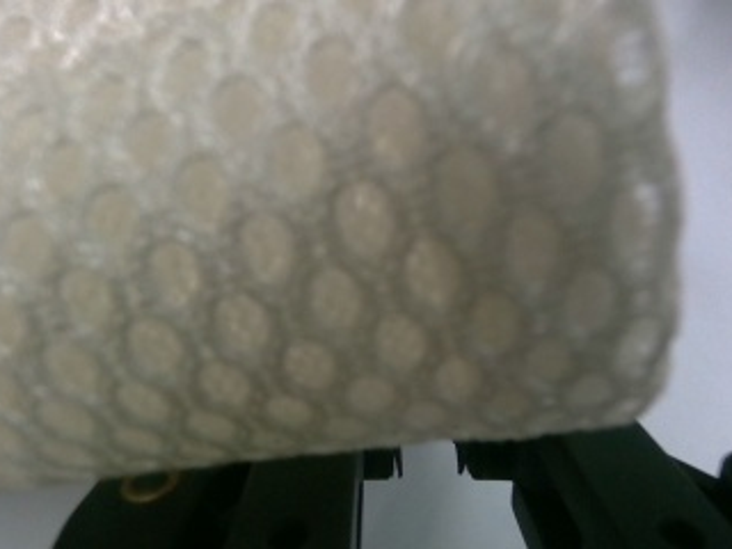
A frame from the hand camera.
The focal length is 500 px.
[request] Next, the distance between the spot at pixel column 714, row 250 and the spot at pixel column 88, row 257. [cm] Tell me briefly.
[reply] Around 19 centimeters.
[request] I'd like to know how much farther the spot at pixel column 694, row 353 is than the spot at pixel column 598, row 506 from where the camera is. [cm] Tell me briefly.
[reply] Depth difference is 10 centimeters.
[request] Kindly provide the distance between the spot at pixel column 145, row 390 and the spot at pixel column 598, row 506. [cm] Tell me briefly.
[reply] I'd say 5 centimeters.
[request] Which of the spot at pixel column 559, row 511 and the spot at pixel column 698, row 122 is the camera farther from? Tell me briefly.
[reply] I think the spot at pixel column 698, row 122.
[request] Estimate the camera's range to the spot at pixel column 145, row 390. [cm] Tell me briefly.
[reply] Looks like 6 centimeters.
[request] Which of the two, the spot at pixel column 88, row 257 or the spot at pixel column 714, row 250, is further from the camera? Tell me briefly.
[reply] The spot at pixel column 714, row 250 is more distant.
